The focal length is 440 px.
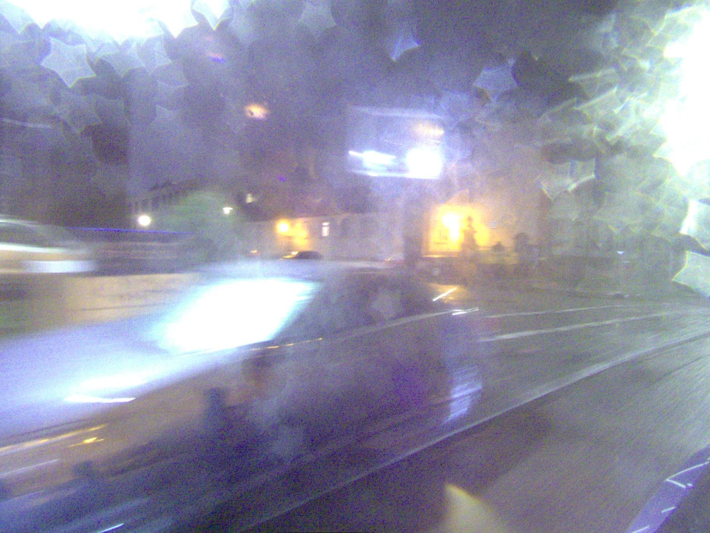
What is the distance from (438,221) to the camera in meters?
38.7

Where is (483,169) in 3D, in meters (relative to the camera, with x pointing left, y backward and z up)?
(-10.05, -35.50, 7.35)

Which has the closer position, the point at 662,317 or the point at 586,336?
the point at 586,336

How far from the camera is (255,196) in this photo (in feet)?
218

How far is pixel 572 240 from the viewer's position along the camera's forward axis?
34583mm

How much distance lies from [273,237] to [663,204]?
163 feet

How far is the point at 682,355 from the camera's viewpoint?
303 inches

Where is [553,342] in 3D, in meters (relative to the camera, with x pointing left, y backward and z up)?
(-3.62, -8.33, -1.33)

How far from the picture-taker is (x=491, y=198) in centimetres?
3494

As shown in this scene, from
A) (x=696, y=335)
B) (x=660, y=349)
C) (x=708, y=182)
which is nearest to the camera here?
(x=660, y=349)

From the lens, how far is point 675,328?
10.3 m

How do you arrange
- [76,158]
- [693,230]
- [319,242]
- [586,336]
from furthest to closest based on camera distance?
1. [693,230]
2. [319,242]
3. [76,158]
4. [586,336]

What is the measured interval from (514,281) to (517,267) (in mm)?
4947

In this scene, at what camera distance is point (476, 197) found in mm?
35874

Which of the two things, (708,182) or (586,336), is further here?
(708,182)

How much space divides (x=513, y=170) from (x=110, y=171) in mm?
34897

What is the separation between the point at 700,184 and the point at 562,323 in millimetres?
15480

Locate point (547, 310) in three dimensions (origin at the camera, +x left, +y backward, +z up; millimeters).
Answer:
(-5402, -12791, -1186)

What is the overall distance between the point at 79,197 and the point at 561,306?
129 ft

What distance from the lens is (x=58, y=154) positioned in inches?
1432

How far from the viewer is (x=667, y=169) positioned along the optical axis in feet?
228

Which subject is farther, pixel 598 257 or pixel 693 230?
pixel 693 230

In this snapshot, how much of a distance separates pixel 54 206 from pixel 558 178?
40.7 m
